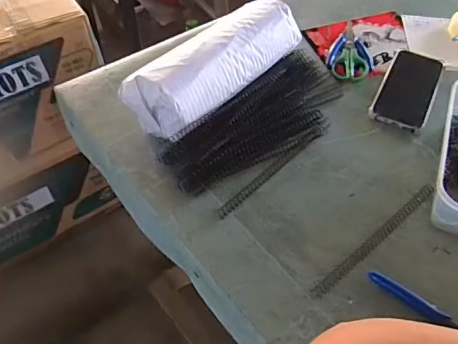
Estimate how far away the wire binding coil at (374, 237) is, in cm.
53.2
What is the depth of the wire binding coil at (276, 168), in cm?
58.4
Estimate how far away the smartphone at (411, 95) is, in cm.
69.3
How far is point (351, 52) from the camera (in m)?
0.74
